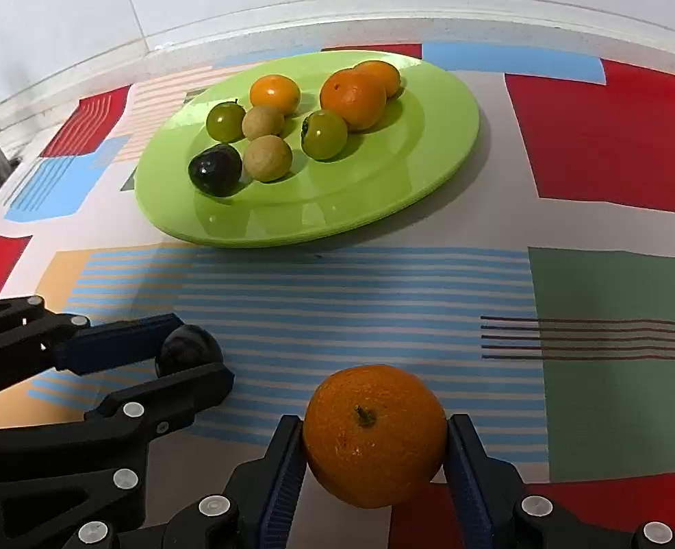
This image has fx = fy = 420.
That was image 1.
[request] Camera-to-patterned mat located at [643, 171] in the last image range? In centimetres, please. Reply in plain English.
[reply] I'd estimate 21.0 centimetres.
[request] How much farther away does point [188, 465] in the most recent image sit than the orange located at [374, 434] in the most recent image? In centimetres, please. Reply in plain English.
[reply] My estimate is 4.9 centimetres.
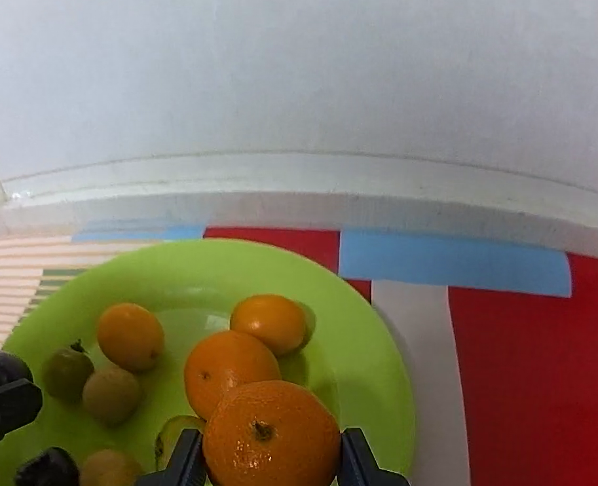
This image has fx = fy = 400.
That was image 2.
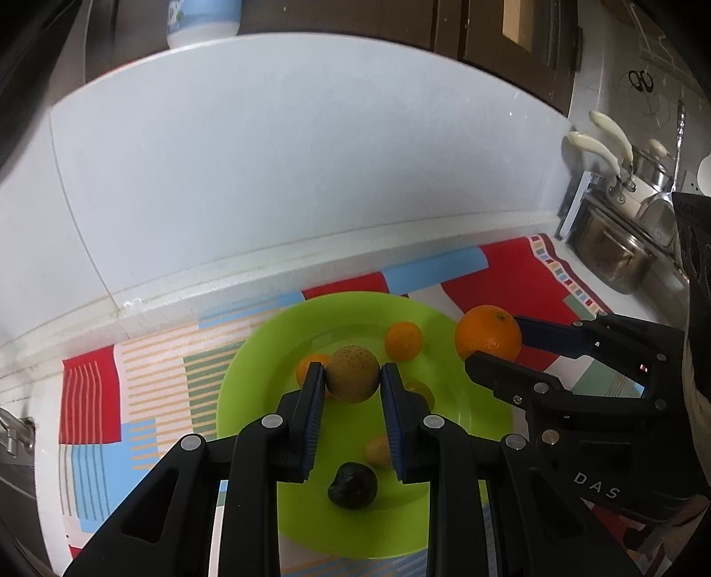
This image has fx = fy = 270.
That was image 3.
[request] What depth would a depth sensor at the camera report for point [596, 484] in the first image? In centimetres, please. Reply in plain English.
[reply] It's roughly 11.5 centimetres from the lens.
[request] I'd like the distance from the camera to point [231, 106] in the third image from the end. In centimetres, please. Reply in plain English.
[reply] Depth: 26.2 centimetres.
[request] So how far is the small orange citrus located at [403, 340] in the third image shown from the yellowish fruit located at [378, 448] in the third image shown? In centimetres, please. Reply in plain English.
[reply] ~8.7 centimetres
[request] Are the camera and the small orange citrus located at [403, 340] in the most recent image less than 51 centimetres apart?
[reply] Yes.
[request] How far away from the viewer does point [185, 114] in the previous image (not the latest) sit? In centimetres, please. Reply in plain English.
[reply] About 23.3 centimetres from the camera.
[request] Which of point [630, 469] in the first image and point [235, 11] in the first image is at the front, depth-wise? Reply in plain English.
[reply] Point [630, 469] in the first image is closer.
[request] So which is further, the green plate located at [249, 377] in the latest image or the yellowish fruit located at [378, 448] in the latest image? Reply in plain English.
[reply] the green plate
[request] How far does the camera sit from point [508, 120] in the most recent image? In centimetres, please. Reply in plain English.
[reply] 23.2 centimetres or so.
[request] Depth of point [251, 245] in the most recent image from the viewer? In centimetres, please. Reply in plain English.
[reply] Looks like 22.5 centimetres.
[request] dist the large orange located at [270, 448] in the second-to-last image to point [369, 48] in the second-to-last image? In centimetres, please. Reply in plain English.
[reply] Approximately 19.6 centimetres.
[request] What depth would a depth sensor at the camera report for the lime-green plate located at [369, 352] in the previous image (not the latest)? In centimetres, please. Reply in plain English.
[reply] It's roughly 17.4 centimetres from the lens.
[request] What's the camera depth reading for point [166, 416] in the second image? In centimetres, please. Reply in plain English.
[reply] It's 16.4 centimetres away.
